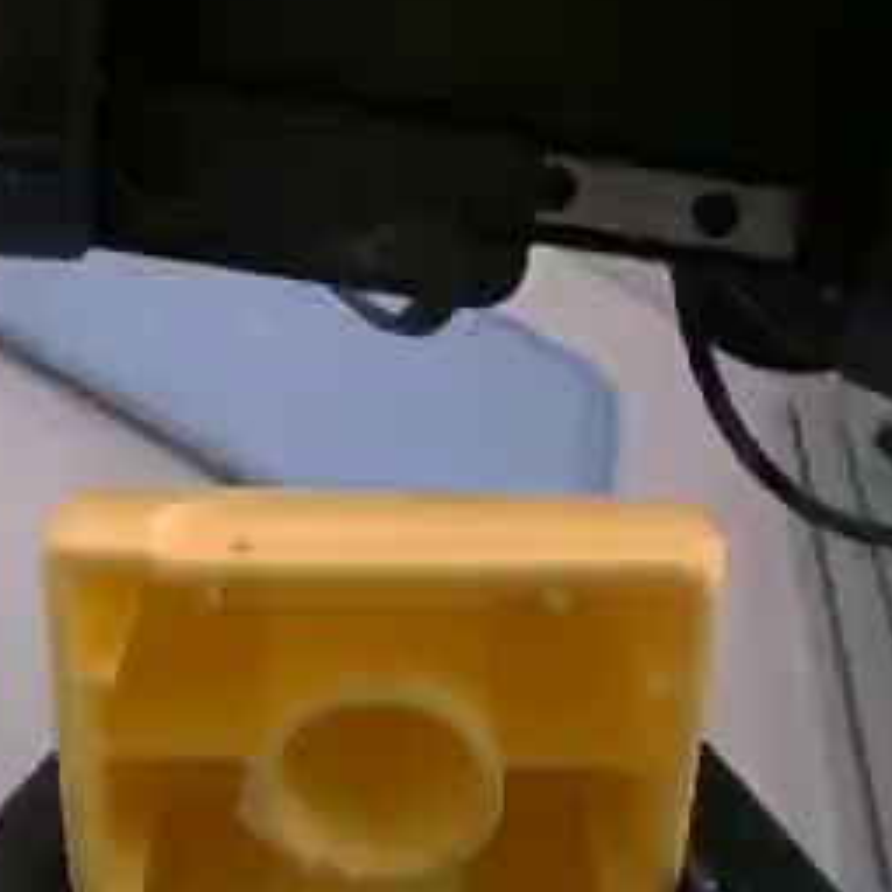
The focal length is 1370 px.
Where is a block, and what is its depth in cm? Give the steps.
Position in the image: (383, 823)
Edge pixels: (61, 804), (690, 804)
Span in the image = 690 - 61 = 629 px
Real span ≈ 3.3 cm
Distance from the camera = focal length · real span / span in the image = 1370 · 3.3 / 629 = 7.2 cm
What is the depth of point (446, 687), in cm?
6.8
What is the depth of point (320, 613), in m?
0.068
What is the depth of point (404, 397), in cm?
69.2
